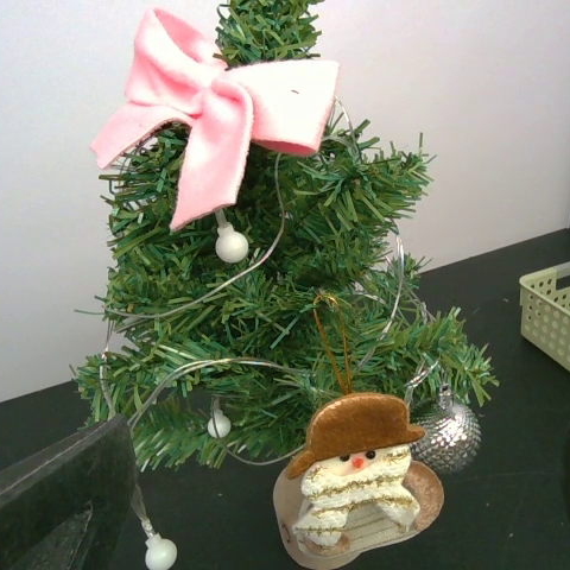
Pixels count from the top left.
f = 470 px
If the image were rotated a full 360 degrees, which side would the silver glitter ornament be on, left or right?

Right.

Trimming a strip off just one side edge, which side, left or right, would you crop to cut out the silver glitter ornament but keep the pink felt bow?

Right.

